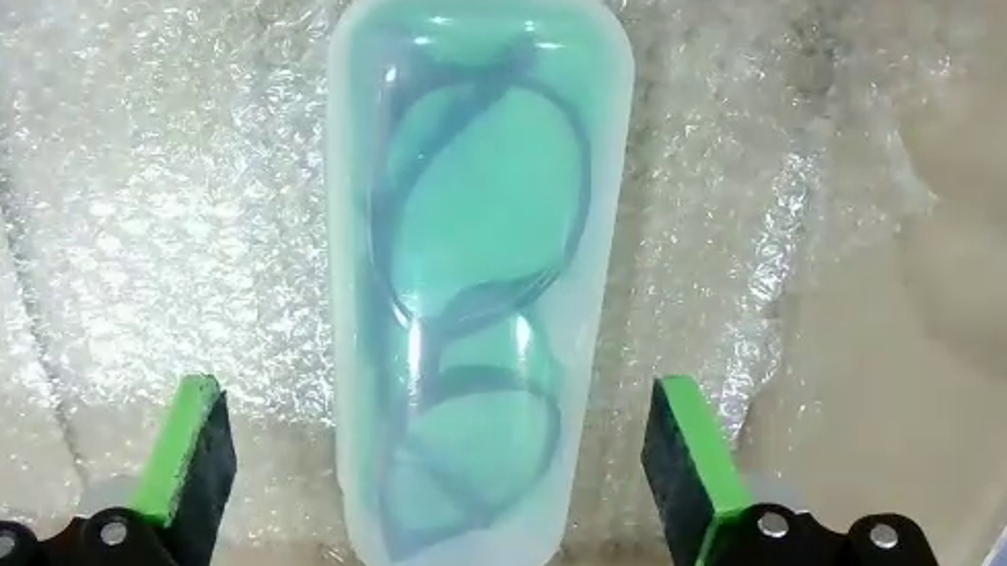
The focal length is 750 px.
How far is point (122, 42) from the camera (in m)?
0.156
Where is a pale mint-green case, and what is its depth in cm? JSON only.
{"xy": [480, 87], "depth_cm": 14.4}
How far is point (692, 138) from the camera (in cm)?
16.9
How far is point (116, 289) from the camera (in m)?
0.183
